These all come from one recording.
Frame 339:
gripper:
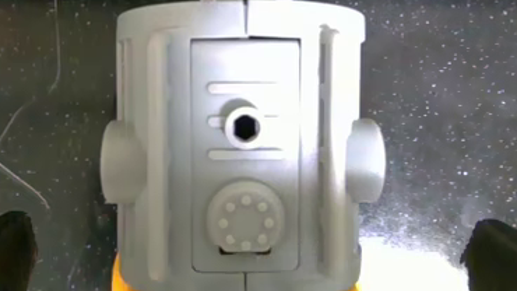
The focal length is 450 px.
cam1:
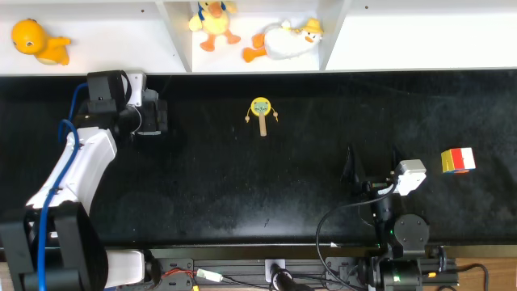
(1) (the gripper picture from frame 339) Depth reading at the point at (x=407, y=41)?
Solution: 14.3 centimetres or so.
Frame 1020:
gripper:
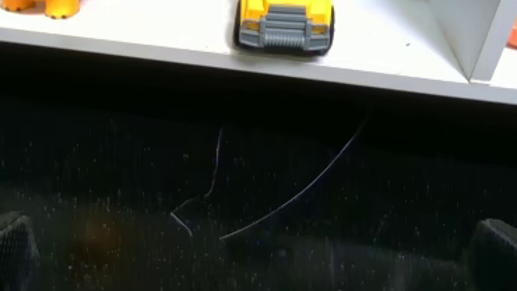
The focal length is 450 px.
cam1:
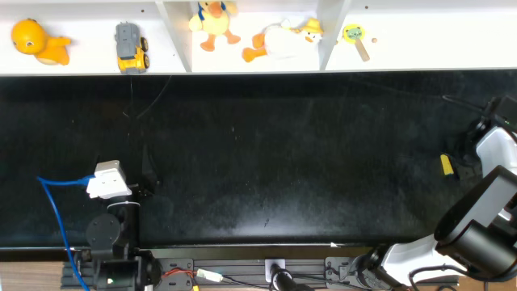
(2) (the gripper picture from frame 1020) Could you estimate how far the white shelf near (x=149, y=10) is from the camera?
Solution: Depth: 33.7 centimetres.
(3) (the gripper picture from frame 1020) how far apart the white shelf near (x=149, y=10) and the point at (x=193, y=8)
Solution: It comes to 3.5 centimetres.
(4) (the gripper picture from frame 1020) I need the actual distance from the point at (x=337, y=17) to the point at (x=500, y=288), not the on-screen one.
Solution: Estimated: 29.2 centimetres.
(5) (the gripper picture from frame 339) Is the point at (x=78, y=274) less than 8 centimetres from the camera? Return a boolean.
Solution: False
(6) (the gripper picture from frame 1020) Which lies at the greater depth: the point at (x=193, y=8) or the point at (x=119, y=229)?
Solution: It would be the point at (x=193, y=8).
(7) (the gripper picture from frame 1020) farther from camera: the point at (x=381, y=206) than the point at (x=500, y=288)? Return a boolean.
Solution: True
